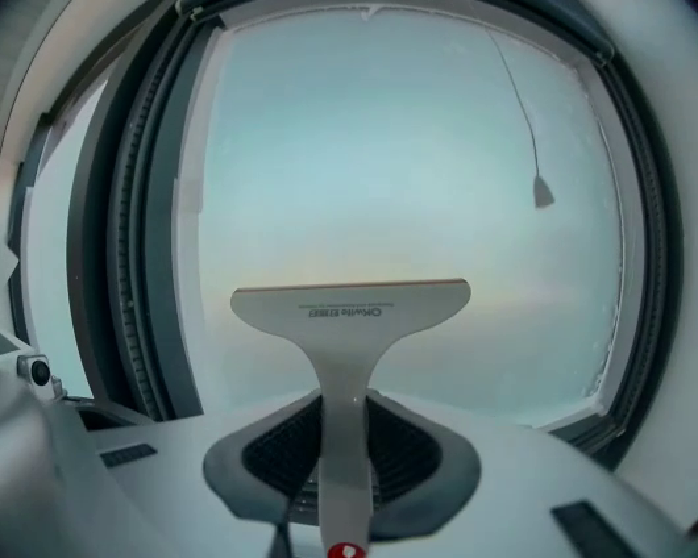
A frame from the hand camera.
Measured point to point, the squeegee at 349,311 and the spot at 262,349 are 0.184 metres apart.
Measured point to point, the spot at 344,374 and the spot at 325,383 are 0.011 metres apart.
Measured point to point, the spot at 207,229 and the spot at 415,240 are 0.255 metres apart.
